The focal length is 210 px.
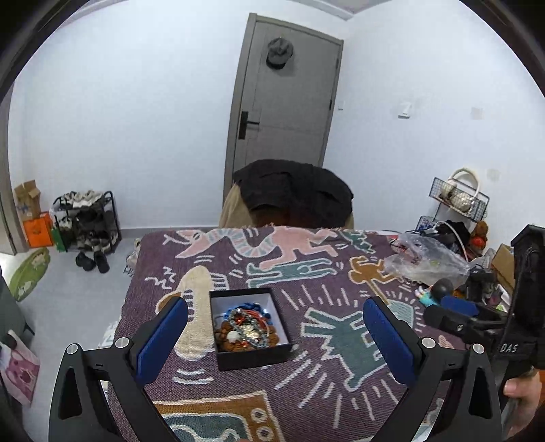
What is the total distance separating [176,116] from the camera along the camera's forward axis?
1.30 m

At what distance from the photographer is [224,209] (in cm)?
79.7

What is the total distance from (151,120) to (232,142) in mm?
699

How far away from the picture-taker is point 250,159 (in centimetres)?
167.2

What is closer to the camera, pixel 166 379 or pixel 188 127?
pixel 166 379

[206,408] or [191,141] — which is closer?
[206,408]

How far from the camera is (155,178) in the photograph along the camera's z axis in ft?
4.90

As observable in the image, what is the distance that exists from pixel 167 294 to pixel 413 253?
64.7cm

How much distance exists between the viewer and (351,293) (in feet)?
1.46

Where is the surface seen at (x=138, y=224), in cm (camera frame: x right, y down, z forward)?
(-124.9, -11.3, 163.8)

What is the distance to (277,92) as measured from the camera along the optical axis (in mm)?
1416

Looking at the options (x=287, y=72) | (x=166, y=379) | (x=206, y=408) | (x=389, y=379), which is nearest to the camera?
(x=206, y=408)

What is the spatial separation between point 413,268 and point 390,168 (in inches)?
34.37

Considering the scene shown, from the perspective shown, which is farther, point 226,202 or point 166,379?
point 226,202

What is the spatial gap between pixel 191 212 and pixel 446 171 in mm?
1890

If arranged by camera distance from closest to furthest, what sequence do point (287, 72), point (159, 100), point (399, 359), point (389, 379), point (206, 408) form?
point (399, 359) < point (206, 408) < point (389, 379) < point (159, 100) < point (287, 72)

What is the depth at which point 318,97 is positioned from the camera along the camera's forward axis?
151.8 cm

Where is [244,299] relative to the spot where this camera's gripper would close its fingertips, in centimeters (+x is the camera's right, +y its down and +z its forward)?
(-5.0, 7.1, 21.3)

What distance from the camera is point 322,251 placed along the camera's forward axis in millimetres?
583

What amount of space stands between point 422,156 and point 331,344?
3.546ft

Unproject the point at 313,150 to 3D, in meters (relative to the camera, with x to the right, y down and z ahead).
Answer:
(0.355, -0.790, 1.790)

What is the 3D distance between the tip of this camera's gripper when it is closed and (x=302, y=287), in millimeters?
327

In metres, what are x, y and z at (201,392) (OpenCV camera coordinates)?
(-0.099, 0.213, 0.215)

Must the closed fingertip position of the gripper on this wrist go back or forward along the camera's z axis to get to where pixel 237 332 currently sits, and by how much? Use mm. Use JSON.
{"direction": "forward", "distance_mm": 153}

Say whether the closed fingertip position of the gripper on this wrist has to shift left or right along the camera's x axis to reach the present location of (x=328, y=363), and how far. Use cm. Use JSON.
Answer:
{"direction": "right", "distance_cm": 8.8}

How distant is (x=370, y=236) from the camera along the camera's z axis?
2.246 ft

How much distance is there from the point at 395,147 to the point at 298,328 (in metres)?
1.21
